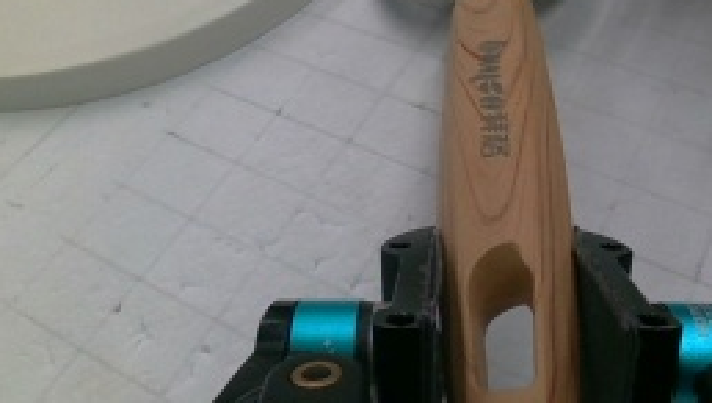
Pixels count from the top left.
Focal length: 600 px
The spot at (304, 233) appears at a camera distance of 15.2 centimeters.
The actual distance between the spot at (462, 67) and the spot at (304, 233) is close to 6.1 centimeters.
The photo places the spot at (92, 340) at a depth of 14.5 centimeters.
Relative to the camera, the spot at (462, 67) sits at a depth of 11.3 centimeters.
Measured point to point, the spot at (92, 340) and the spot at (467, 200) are 9.9 centimeters apart.
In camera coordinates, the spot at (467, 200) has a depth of 9.3 centimeters.
